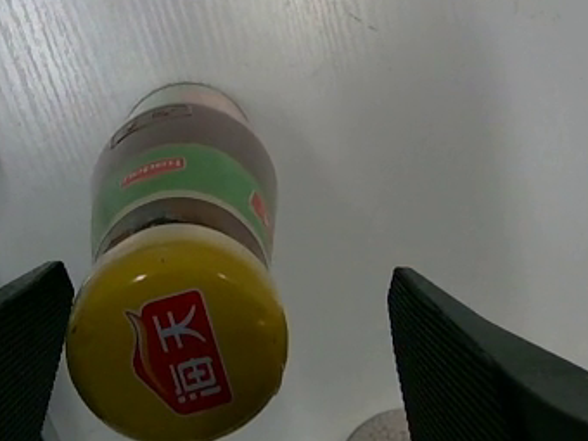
How far off is point x=68, y=393 from whoever took this picture? Reply in plain English. -> It's 11.7 inches away.
How far off is point x=51, y=163 from whoever took this picture? Reply in plain English. -> It's 10.6 inches away.
How far off is point x=18, y=350 from whoever took this picture? Reply in plain English. -> It's 4.7 inches away.
How far off is point x=71, y=123 from whoever took this picture? Reply in plain English. -> It's 10.5 inches away.
How far off is point x=431, y=134 from whoever took this picture? Reply in plain English. -> It's 11.3 inches away.
